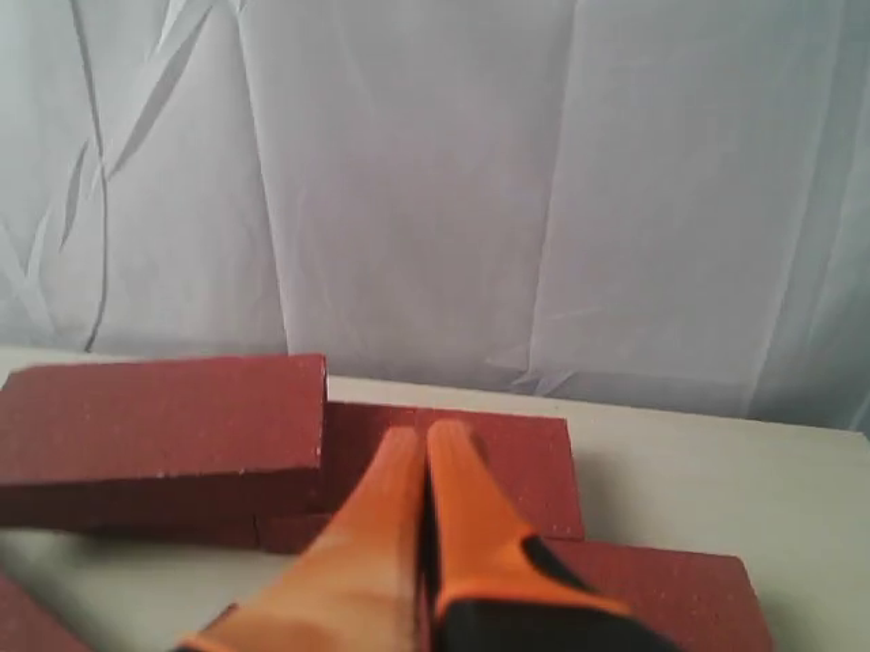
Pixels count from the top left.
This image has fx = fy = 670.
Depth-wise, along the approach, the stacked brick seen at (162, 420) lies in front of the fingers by 31.6 cm.
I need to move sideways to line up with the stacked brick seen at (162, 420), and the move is 18.7 cm to the left.
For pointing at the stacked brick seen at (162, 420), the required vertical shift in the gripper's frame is down.
